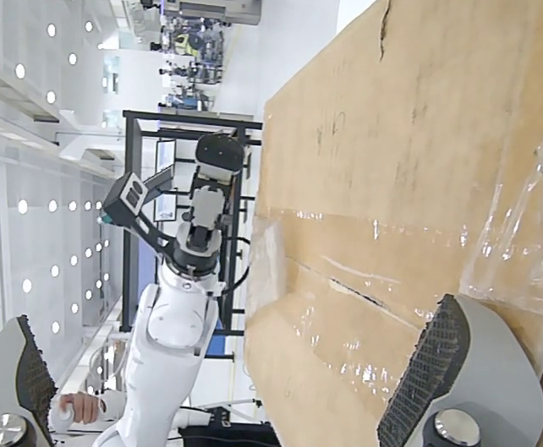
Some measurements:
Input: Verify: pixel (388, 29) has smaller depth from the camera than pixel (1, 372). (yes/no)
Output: No.
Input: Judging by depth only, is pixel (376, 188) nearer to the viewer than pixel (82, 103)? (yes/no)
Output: Yes.
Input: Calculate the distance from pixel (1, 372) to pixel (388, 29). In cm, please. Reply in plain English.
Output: That's roughly 16.4 centimetres.
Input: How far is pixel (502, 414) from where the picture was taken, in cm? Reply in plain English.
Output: Roughly 7.4 centimetres.
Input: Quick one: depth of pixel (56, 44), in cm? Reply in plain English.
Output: Somewhere near 552.9 centimetres.
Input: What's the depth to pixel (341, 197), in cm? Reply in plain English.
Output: Maybe 20.0 centimetres.
